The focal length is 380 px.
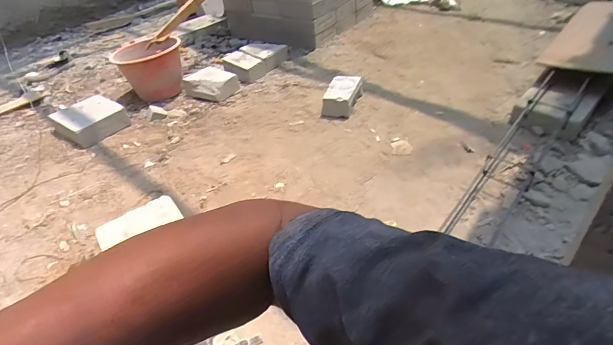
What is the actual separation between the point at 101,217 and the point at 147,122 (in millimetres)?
464

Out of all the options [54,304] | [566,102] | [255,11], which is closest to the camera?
[54,304]

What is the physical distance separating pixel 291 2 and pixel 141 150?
919 mm

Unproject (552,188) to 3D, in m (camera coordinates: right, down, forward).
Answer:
(0.655, 0.043, 1.023)

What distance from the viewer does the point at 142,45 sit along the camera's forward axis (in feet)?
4.96

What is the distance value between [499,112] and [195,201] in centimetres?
105.0

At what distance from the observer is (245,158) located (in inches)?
49.17

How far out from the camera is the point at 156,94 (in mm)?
1536

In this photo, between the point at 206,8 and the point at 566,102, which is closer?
the point at 566,102

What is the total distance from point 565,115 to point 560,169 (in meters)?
0.16

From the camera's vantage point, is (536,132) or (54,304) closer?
(54,304)

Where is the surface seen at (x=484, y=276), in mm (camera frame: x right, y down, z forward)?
(73, 43, 157)

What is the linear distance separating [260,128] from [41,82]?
1.13 metres

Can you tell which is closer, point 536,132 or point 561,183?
point 561,183

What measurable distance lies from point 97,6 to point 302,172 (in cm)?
200.5

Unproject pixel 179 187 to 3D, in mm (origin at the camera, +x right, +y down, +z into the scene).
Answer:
(-378, 46, 1143)

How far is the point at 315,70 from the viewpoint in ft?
5.47

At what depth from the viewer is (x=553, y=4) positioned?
2.17 metres

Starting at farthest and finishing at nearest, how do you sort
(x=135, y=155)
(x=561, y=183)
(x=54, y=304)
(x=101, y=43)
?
(x=101, y=43) > (x=135, y=155) > (x=561, y=183) > (x=54, y=304)

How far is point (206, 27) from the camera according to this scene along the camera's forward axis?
78.02 inches

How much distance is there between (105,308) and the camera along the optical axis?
171 mm

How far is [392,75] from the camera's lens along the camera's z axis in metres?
1.60

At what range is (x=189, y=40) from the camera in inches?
76.80
